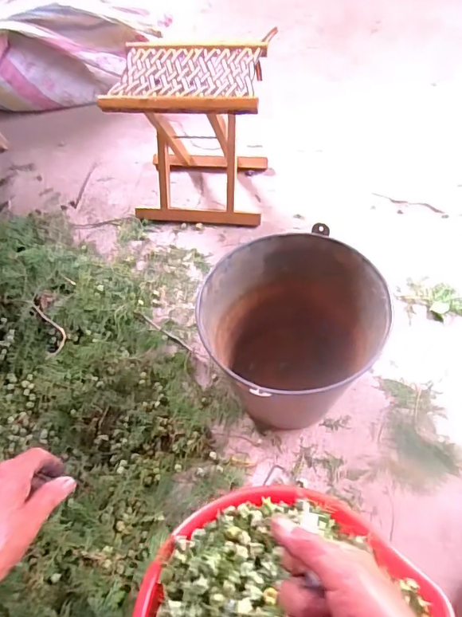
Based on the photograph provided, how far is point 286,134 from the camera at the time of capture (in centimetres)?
142.9

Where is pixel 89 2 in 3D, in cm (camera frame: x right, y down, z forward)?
(-44.0, -95.0, 142.6)

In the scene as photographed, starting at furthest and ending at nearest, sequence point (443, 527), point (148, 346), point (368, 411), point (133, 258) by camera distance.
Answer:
point (133, 258), point (148, 346), point (368, 411), point (443, 527)

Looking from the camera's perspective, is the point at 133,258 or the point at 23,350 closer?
the point at 23,350

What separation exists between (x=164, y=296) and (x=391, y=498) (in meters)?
0.608

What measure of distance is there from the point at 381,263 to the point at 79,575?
2.806 ft

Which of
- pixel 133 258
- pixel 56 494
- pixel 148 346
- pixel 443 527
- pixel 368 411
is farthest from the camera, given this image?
pixel 133 258

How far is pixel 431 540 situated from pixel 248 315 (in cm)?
48.2

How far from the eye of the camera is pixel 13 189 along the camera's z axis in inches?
51.83

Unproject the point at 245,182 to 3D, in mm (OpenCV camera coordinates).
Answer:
(39, -337, 1223)

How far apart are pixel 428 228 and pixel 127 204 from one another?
0.786m

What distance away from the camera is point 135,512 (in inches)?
29.91

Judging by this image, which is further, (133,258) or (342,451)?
(133,258)

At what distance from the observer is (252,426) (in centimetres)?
86.4

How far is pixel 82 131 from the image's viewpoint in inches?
57.96

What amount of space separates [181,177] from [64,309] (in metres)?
0.527

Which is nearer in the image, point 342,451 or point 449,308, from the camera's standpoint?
point 342,451

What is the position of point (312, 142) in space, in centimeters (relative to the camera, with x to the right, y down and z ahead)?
(25.1, -51.1, 141.2)

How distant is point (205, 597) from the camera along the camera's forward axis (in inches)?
17.27

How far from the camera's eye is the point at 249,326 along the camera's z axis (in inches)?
34.70

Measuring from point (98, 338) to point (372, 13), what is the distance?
5.535ft

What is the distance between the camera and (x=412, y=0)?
182.6 cm

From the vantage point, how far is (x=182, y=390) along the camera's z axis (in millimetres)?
899
